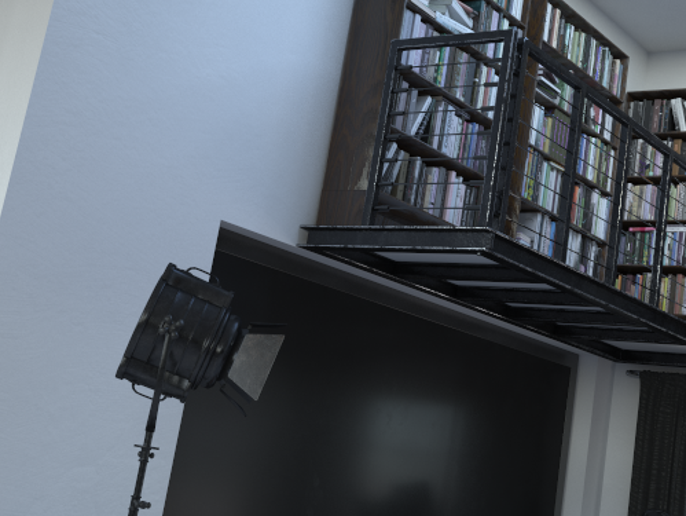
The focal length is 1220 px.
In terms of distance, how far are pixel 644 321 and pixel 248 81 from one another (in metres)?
2.25

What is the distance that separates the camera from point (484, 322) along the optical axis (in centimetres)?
665

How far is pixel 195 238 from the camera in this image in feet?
15.7

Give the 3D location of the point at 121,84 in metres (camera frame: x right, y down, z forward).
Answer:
(-0.79, -0.63, 4.48)

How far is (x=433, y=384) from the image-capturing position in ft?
20.6

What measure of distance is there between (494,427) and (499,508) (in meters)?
0.46

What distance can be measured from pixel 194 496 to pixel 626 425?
345 centimetres

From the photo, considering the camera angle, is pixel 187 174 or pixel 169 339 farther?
pixel 187 174

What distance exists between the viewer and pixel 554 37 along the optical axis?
6453mm

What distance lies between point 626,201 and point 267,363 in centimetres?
435

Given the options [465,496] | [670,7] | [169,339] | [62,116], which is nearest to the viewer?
[169,339]

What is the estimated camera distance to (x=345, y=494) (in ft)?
18.9

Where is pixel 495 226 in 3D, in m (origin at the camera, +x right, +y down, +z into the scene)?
(0.60, -0.12, 4.78)

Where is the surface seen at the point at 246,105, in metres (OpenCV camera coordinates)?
(-0.39, -0.62, 4.99)

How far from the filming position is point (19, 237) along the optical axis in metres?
4.17

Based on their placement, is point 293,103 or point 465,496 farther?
point 465,496

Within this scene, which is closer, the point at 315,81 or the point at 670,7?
the point at 315,81

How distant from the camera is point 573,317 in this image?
628cm

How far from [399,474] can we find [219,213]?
1.87 metres

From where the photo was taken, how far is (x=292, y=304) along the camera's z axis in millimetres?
5418

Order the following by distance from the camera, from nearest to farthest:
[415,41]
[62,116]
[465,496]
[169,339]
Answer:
1. [169,339]
2. [62,116]
3. [415,41]
4. [465,496]

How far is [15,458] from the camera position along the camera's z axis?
165 inches

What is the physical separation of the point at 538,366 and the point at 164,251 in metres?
3.12
